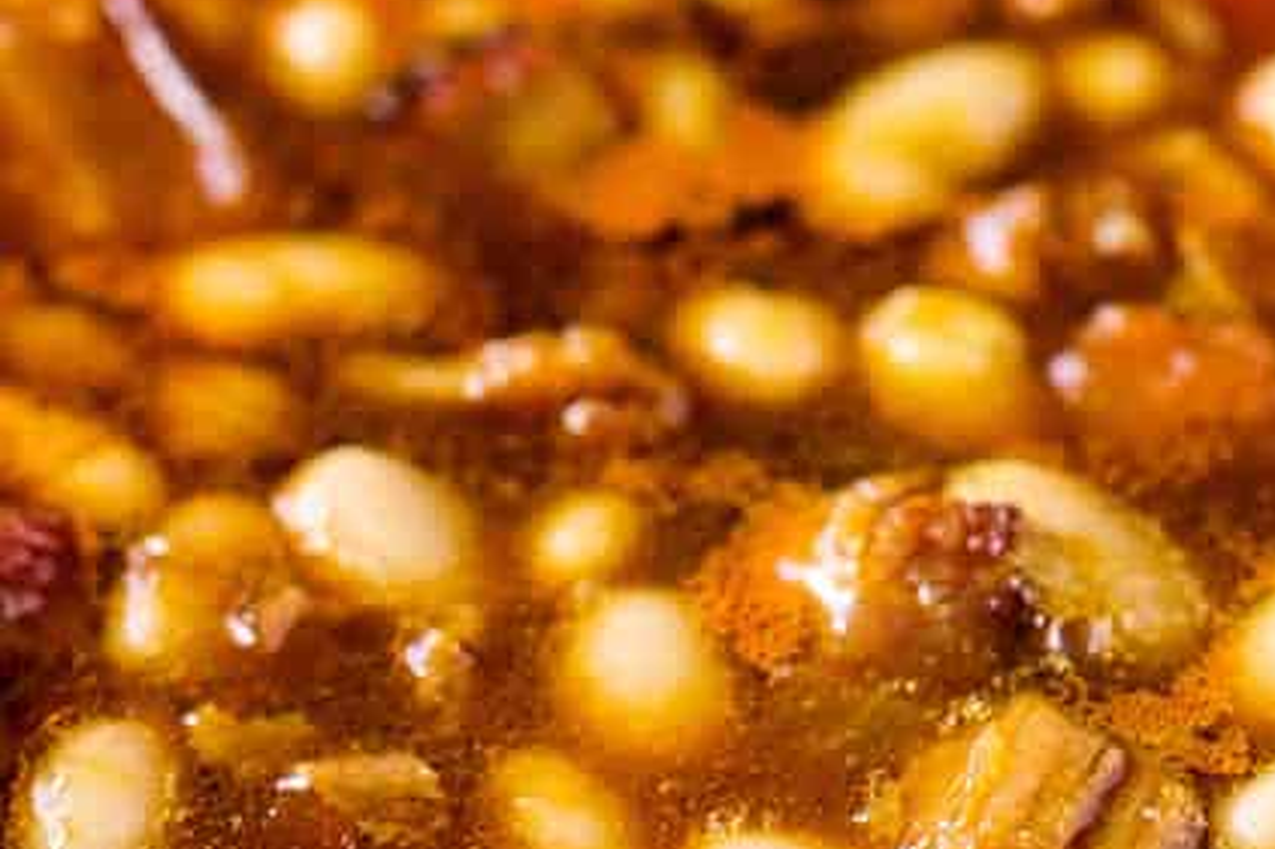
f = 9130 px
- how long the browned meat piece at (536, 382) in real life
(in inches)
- 0.7 inches.
